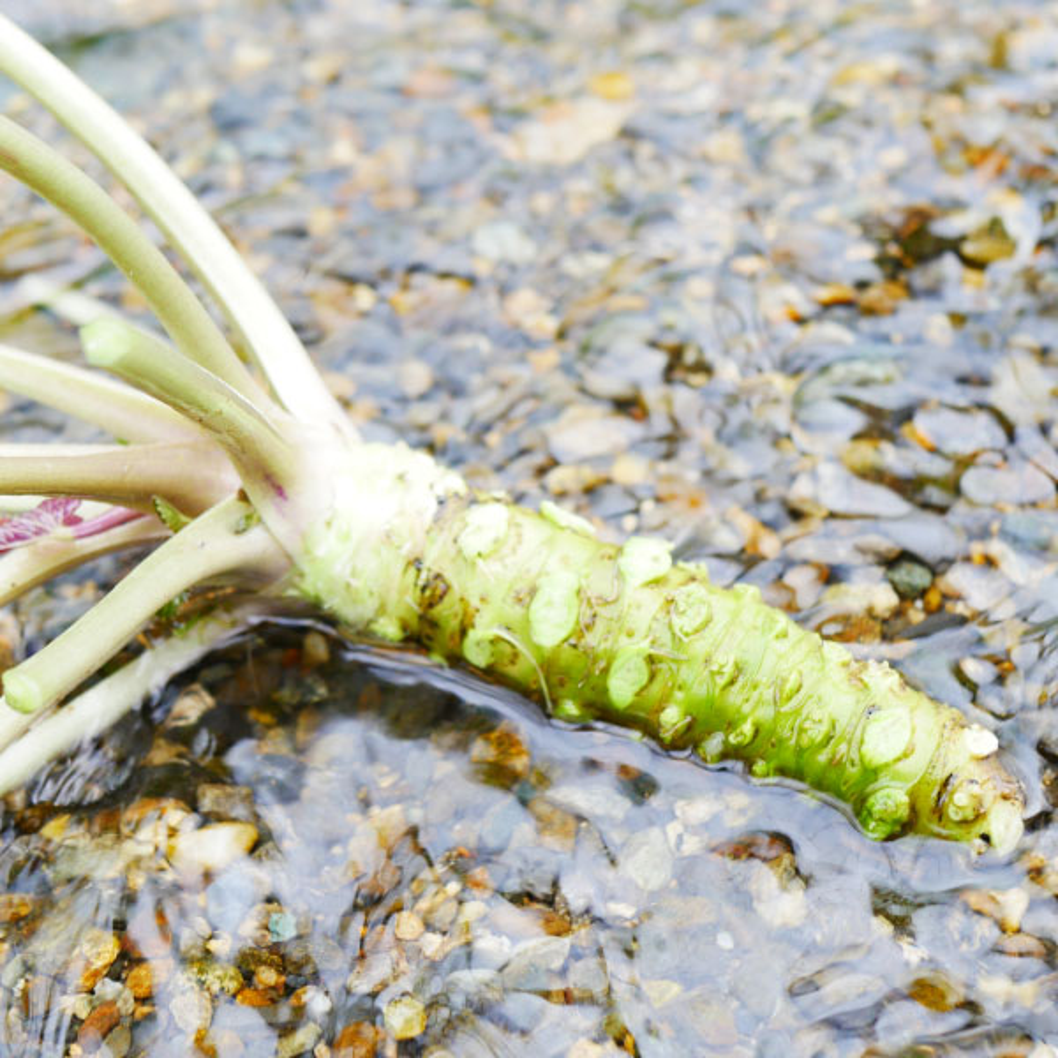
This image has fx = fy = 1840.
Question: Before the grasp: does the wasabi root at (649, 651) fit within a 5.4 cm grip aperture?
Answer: yep

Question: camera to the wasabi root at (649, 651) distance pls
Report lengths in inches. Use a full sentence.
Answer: Looking through the camera, the wasabi root at (649, 651) is about 12 in away.

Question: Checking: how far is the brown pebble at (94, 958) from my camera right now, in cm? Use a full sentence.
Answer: Relative to the camera, the brown pebble at (94, 958) sits at a depth of 31 cm.

